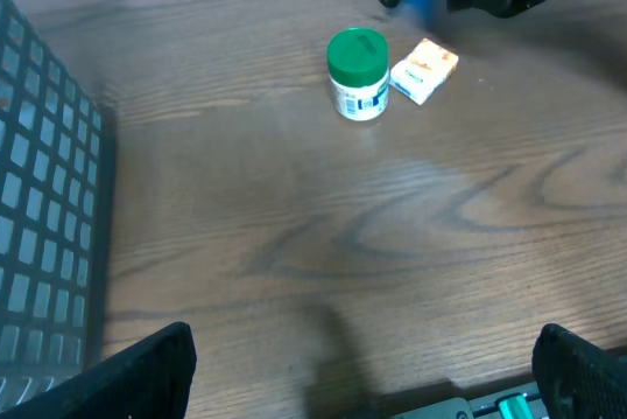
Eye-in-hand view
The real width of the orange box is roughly 7.5 cm.
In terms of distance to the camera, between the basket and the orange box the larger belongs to the orange box.
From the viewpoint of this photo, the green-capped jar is 38.2 cm away.
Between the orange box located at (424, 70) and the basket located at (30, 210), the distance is 40.6 cm.
